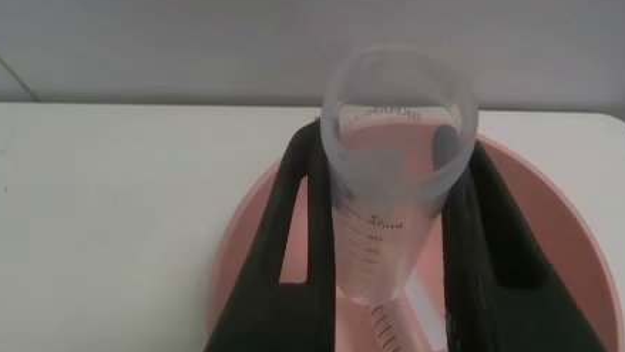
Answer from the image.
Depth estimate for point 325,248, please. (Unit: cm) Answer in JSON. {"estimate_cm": 8.8}
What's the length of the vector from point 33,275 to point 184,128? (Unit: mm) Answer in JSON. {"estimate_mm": 109}
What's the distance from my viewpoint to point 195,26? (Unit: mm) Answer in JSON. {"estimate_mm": 234}
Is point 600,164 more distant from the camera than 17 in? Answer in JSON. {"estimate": false}
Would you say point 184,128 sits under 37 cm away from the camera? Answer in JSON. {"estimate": true}
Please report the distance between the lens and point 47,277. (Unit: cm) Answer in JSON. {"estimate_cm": 24.6}
